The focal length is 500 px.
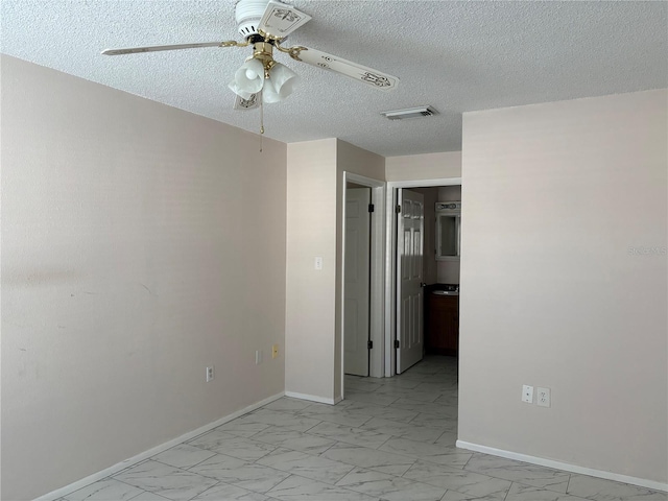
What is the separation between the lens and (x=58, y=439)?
9.12 feet

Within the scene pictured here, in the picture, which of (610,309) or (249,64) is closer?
(249,64)

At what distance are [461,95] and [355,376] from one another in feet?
11.0

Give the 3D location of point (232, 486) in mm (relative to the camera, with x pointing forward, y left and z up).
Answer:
(2941, 596, -1385)

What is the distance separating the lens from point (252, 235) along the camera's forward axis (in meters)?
4.28

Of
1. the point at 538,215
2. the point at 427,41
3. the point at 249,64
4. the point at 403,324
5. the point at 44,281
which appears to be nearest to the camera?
the point at 249,64

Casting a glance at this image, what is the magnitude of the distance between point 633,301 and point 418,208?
312cm

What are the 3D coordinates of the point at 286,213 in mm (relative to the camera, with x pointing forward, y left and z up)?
(4723, 447, 349)

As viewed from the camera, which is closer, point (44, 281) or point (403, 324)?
point (44, 281)

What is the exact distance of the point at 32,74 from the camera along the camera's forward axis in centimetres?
264

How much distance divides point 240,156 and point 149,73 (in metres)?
1.36

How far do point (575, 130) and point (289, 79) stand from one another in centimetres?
211

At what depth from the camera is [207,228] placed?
3.79 meters

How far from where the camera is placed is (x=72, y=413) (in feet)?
9.36

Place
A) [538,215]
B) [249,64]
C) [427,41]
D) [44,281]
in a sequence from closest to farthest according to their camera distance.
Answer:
[249,64] → [427,41] → [44,281] → [538,215]

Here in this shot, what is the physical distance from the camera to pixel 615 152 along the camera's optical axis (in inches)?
121

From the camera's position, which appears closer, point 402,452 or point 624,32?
point 624,32

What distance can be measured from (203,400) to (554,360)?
250 cm

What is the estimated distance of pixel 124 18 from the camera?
2086mm

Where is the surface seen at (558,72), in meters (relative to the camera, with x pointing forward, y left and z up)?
(2.70, -1.21, 0.96)

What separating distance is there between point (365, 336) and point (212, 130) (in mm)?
2737

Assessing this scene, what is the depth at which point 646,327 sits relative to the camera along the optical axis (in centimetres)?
299

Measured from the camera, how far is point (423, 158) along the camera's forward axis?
16.9 feet
